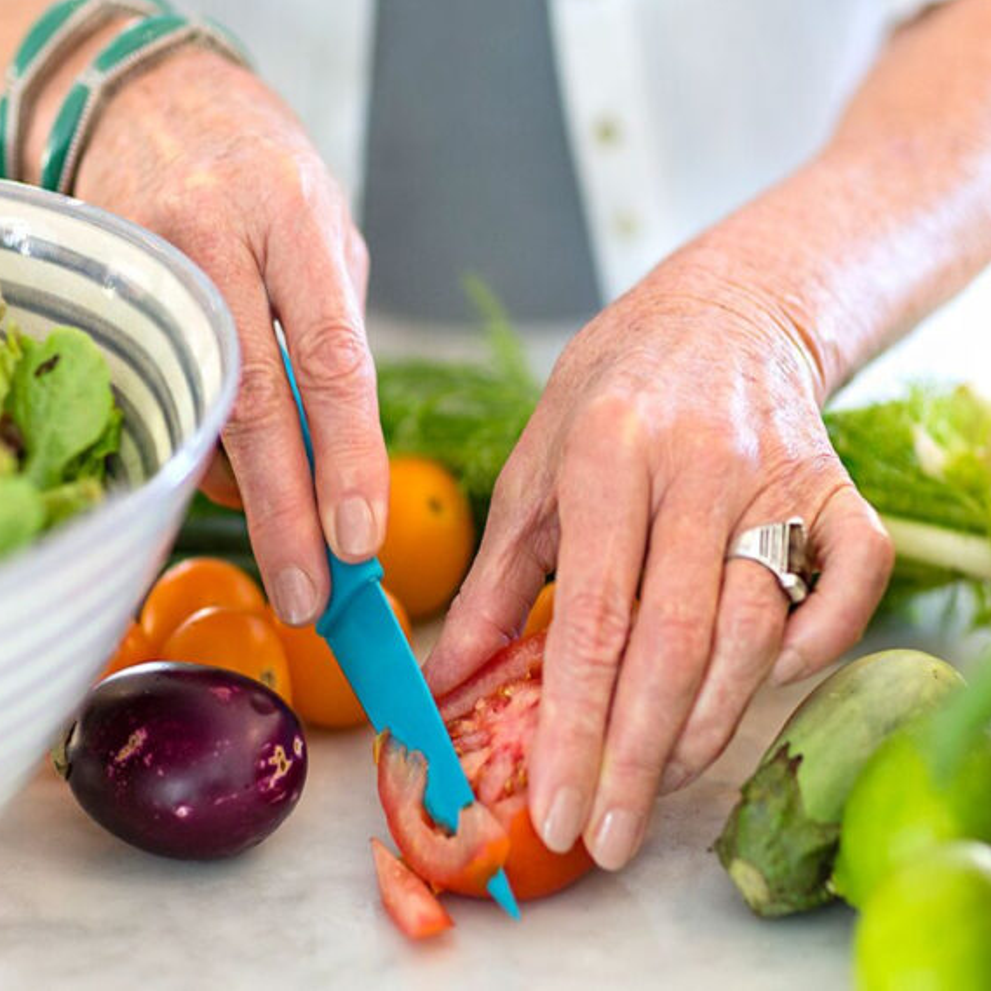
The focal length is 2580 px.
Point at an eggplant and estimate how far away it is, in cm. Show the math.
Location: (185, 760)
Endpoints: (61, 746), (303, 774)
Size in pixels = √((303 - 61)² + (774 - 746)²) = 244 px
Physical size ≈ 6.8 cm
Depth = focal length · physical size / size in pixels = 2580 · 6.8 / 244 = 71.9 cm
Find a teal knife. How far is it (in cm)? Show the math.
Location: (394, 674)
Endpoints: (281, 347), (511, 915)
Size in pixels = √((511 - 281)² + (915 - 347)²) = 613 px
Physical size ≈ 17.6 cm
Depth = focal length · physical size / size in pixels = 2580 · 17.6 / 613 = 74.1 cm
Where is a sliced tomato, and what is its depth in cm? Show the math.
Location: (498, 768)
Endpoints: (485, 666), (516, 897)
Size in pixels = √((516 - 485)² + (897 - 666)²) = 233 px
Physical size ≈ 6.7 cm
Depth = focal length · physical size / size in pixels = 2580 · 6.7 / 233 = 74.2 cm
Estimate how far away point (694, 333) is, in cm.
81.0
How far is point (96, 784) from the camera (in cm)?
71.6
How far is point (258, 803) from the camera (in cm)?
71.3
